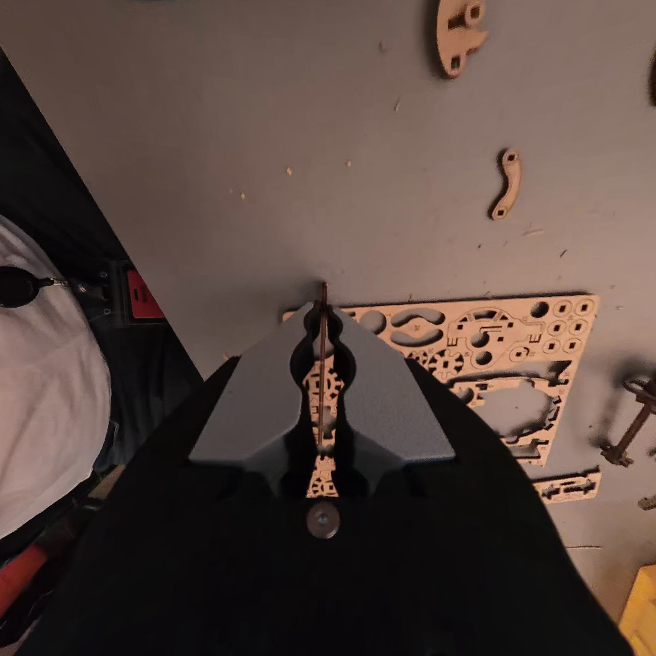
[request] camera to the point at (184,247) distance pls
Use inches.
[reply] Roughly 5.8 in.
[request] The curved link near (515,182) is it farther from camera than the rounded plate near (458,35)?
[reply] Yes.
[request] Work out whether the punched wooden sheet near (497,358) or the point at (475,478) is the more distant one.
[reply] The punched wooden sheet near (497,358).
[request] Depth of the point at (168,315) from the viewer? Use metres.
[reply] Roughly 0.163 m.
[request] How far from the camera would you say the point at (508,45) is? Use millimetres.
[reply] Roughly 115 mm.
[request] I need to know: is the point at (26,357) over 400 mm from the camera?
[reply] No.
